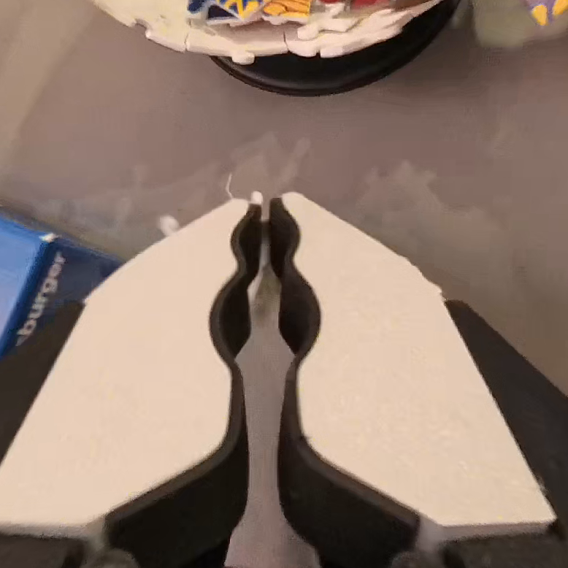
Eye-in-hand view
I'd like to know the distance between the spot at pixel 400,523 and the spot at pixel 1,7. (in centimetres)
It's about 21.7 cm.
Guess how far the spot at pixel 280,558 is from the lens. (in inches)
It's about 6.3 in away.
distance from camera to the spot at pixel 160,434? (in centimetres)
7.4 cm, roughly.
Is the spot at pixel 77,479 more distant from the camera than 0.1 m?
No
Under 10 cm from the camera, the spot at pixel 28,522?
Yes
